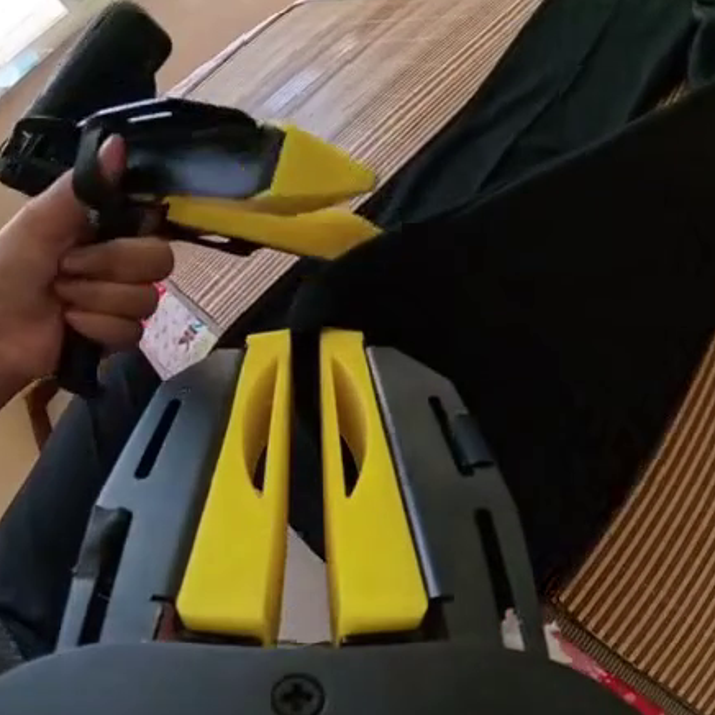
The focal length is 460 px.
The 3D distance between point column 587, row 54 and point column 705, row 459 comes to fifty-one centimetres.
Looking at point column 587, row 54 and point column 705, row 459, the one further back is point column 587, row 54.
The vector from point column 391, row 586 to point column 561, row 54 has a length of sixty-seven centimetres.
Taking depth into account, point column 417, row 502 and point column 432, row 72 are seventy-one centimetres apart.
